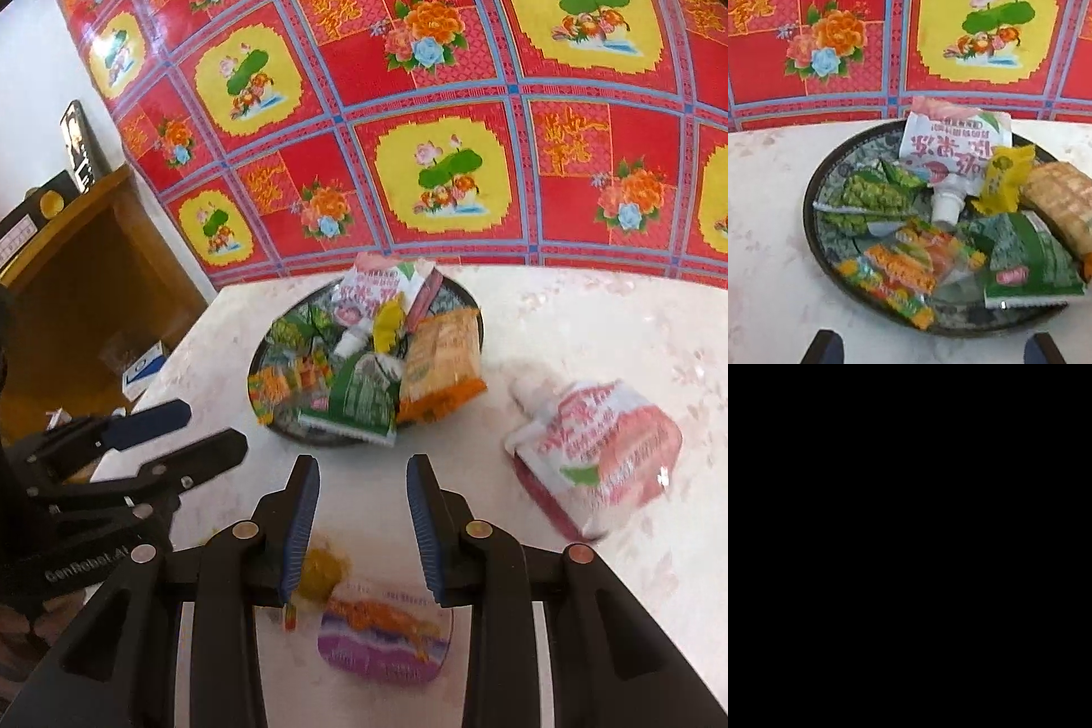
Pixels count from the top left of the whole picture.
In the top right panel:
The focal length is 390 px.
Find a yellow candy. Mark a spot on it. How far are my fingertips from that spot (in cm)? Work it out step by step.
Where the fingertips would meet: at (931, 338), depth ≈ 13.1 cm
Yellow candy: at (1001, 178), depth ≈ 21.1 cm
Ahead = object depth - fingertip depth = 21.1 - 13.1 = 8.0 cm
Right of the fingertips ≈ 3.9 cm
Down from the fingertips ≈ -6.8 cm
Total distance = sqrt(ahead^2 + right^2 + down^2) = sqrt(8.0^2 + 3.9^2 + (-6.8)^2) = 11.2 cm
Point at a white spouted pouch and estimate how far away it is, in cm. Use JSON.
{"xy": [954, 152], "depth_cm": 23.1}
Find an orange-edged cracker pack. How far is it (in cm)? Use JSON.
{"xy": [1087, 209], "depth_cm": 19.9}
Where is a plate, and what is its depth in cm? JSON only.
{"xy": [1004, 323], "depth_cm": 17.6}
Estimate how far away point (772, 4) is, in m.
0.23
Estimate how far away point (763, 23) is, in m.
0.24
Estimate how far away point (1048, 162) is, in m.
0.26
